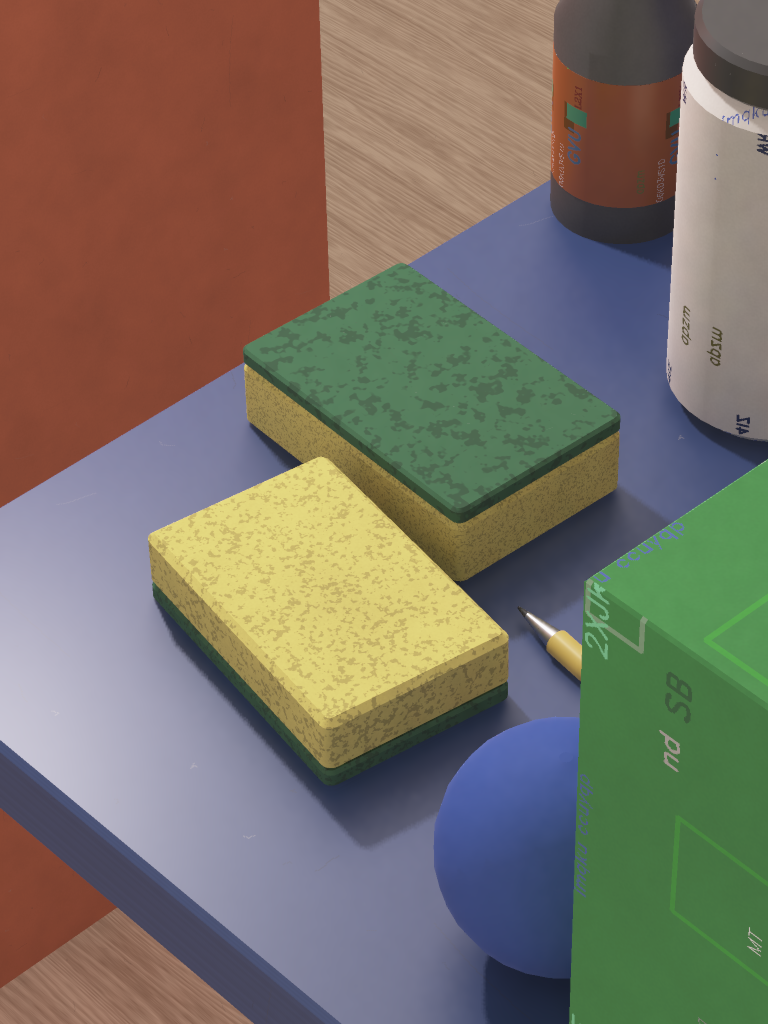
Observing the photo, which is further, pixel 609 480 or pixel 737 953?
pixel 609 480

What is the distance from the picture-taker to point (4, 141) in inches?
55.71

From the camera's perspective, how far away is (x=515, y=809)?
2.593 feet

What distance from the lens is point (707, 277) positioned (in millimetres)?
948

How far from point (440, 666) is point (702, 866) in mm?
213

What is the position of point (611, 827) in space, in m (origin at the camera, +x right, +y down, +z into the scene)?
(0.050, 0.069, 0.696)

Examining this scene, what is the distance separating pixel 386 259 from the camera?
7.244 feet

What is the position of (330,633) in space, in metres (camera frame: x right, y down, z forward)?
(-0.015, 0.034, 0.889)

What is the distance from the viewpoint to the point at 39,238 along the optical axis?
1.462 meters

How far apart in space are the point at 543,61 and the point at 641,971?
5.662 feet

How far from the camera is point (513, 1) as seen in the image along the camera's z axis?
2445 mm

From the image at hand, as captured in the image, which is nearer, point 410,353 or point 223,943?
point 223,943

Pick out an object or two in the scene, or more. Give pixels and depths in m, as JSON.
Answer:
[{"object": "sponge", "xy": [329, 619], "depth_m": 0.894}]

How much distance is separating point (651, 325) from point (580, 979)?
1.106ft

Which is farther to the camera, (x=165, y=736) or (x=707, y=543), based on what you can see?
(x=165, y=736)

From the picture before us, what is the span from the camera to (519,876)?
0.788 metres

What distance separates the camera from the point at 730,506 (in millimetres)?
673

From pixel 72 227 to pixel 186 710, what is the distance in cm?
60.7
